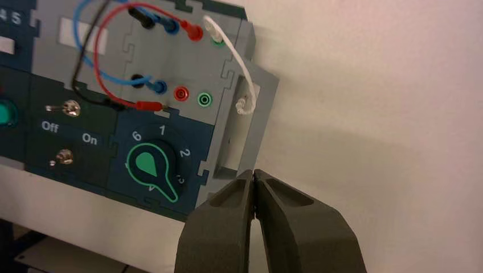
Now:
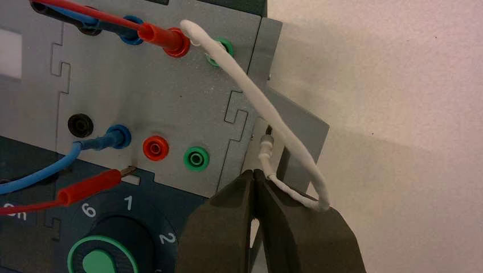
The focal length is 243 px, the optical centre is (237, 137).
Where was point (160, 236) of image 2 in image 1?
[180, 151]
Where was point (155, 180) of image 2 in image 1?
[179, 114]
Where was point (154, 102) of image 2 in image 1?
[181, 66]
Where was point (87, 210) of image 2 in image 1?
[135, 136]
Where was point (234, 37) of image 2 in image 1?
[227, 30]
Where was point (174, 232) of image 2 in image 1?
[189, 149]
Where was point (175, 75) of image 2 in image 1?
[194, 51]
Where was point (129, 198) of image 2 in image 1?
[163, 127]
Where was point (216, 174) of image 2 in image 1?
[216, 109]
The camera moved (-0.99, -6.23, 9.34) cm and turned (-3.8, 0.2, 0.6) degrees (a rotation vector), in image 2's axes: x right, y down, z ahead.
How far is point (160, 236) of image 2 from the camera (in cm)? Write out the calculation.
In image 1: (180, 151)
Lens distortion: small
Without the rotation = (180, 151) rotated by (3.8, -0.2, -0.6) degrees = (179, 135)
Shift in y = 135 - 236 = -101 px
Pixels from centre = 135 - 137 = -2 px
Depth = (focal length * move down - pixels from centre * move ahead) / shift = (243 * (-6.23) - (-2) * 9.34) / (-101) = (-1513.89 - (-18.68)) / (-101) = -1495.21 / (-101) = 14.8 cm
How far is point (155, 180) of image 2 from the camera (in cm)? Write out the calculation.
In image 1: (179, 114)
Lens distortion: small
Without the rotation = (179, 114) rotated by (3.8, -0.2, -0.6) degrees = (177, 98)
Shift in y = 98 - 180 = -82 px
Pixels from centre = 98 - 137 = -39 px
Depth = (focal length * move down - pixels from centre * move ahead) / shift = (243 * (-6.23) - (-39) * 9.34) / (-82) = (-1513.89 - (-364.26)) / (-82) = -1149.63 / (-82) = 14.0 cm
